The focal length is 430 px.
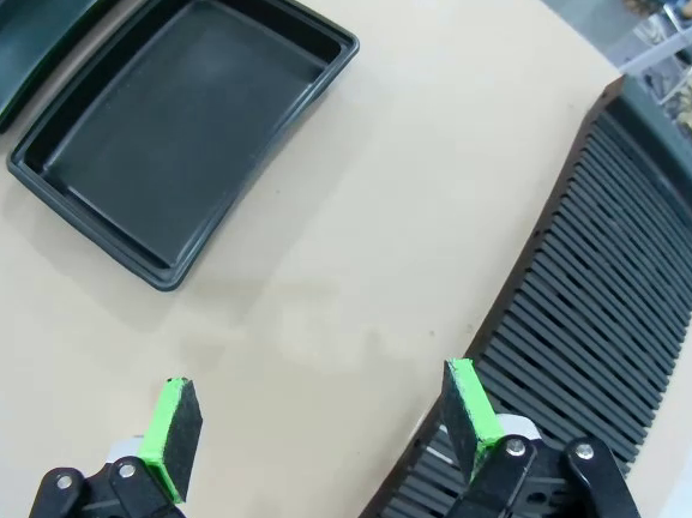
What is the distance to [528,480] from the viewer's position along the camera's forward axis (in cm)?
8.3

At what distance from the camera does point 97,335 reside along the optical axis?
221 mm

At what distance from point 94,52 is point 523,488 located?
0.29 meters

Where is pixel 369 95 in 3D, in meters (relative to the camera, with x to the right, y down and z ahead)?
(0.016, -0.109, 0.276)

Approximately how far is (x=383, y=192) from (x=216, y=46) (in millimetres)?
149

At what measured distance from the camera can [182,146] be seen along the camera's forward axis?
0.801 ft

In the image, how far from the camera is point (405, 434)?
25.0 cm

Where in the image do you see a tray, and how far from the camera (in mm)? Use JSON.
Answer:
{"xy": [184, 126], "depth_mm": 246}

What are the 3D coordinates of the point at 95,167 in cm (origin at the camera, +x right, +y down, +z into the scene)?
(-15.3, -5.7, 23.1)

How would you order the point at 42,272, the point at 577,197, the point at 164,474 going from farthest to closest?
the point at 577,197 > the point at 42,272 > the point at 164,474

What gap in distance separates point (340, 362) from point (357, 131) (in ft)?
0.47

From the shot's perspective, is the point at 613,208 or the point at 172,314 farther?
the point at 613,208

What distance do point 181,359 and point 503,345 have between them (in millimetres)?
189

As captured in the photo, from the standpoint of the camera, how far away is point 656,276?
0.929 ft

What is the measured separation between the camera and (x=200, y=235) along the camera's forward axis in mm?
210

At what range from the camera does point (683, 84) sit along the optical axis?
57.39 inches

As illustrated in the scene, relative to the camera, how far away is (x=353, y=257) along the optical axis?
0.847 ft

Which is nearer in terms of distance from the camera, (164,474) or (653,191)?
(164,474)
